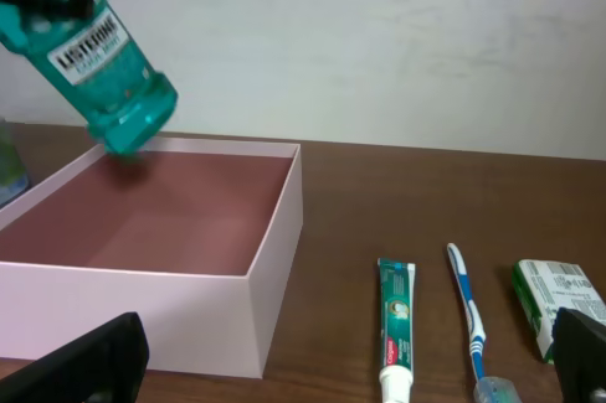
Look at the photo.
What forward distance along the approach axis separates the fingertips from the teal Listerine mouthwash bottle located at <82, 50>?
22.0 centimeters.
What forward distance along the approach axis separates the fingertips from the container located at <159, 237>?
27.7 centimeters.
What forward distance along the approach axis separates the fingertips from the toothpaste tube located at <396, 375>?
11.2 centimeters.
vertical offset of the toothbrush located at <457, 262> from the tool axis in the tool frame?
14.5 centimeters down.
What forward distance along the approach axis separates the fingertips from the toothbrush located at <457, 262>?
23.6 centimeters.
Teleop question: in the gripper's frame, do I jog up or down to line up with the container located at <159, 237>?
Down.
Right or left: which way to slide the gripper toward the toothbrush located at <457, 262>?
Right.
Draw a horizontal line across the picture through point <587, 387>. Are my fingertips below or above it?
Above.
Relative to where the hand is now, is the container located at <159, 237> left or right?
Left.
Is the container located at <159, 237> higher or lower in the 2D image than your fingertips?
Higher.
